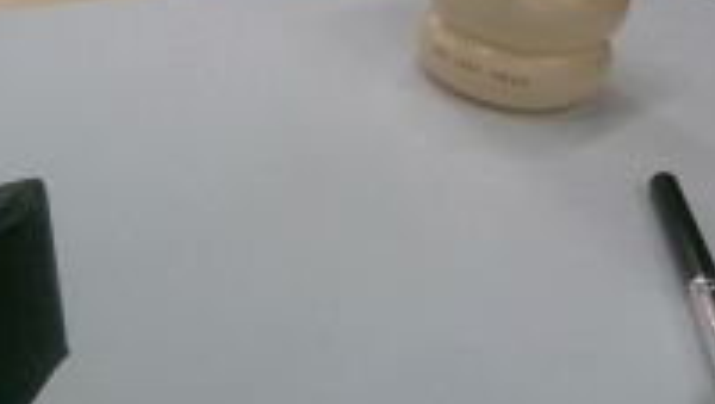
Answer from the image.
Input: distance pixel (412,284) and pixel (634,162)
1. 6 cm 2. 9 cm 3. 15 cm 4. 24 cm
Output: 3
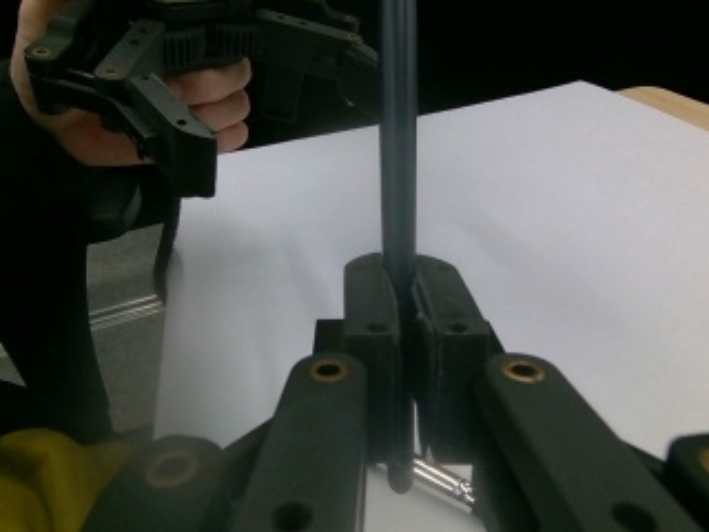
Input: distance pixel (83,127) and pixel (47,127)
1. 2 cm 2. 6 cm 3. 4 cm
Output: 1
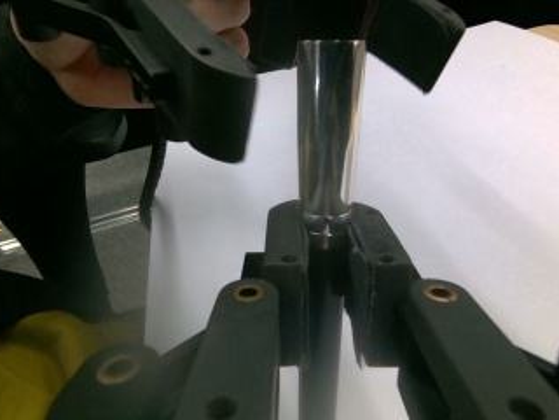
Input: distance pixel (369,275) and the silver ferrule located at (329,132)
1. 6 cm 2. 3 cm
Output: 2
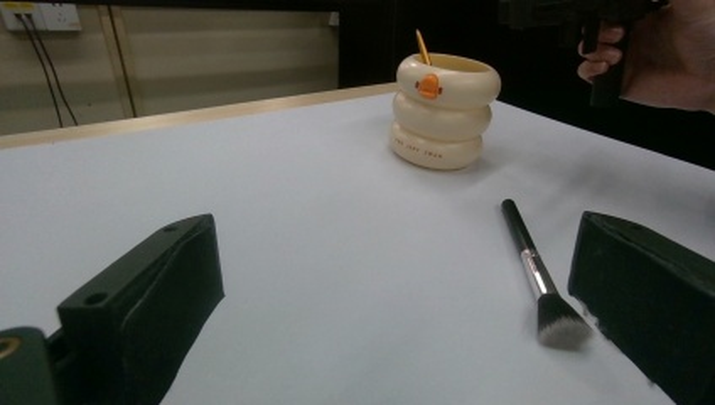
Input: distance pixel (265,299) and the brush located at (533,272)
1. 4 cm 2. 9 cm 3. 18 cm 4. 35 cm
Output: 3
